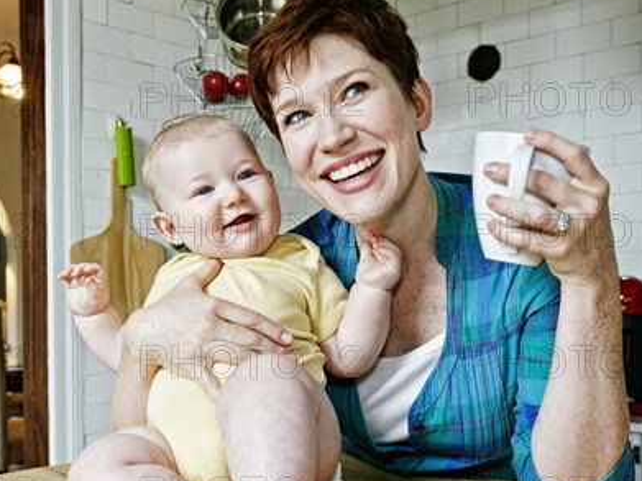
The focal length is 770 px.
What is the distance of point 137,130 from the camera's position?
2523 mm

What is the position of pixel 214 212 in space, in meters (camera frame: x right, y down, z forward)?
(-0.14, -0.04, 1.01)

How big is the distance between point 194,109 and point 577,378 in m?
2.12

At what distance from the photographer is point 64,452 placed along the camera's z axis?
2237 millimetres

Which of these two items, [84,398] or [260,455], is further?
[84,398]

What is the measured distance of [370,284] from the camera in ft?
3.24

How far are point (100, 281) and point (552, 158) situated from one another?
2.04 feet

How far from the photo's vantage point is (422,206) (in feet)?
3.66

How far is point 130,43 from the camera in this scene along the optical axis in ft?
8.28

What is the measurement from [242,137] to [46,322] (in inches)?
57.7

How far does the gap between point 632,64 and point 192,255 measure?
2.10 m

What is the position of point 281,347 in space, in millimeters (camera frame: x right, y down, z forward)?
(-45, 122, 871)

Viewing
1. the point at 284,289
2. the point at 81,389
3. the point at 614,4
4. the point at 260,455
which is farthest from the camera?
the point at 614,4

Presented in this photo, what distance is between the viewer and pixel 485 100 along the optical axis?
9.93 ft

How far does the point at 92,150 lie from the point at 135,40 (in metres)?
0.42

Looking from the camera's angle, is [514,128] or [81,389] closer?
[81,389]

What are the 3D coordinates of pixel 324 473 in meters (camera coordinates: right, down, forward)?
(0.00, 0.25, 0.81)

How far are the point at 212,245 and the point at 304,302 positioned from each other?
146mm

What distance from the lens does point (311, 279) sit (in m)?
1.01

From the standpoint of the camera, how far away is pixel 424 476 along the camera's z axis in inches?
42.0

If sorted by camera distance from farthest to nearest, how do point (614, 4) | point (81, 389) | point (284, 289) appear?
point (614, 4) → point (81, 389) → point (284, 289)

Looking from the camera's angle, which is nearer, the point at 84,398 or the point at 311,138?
the point at 311,138

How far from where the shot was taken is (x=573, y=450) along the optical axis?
0.83 metres
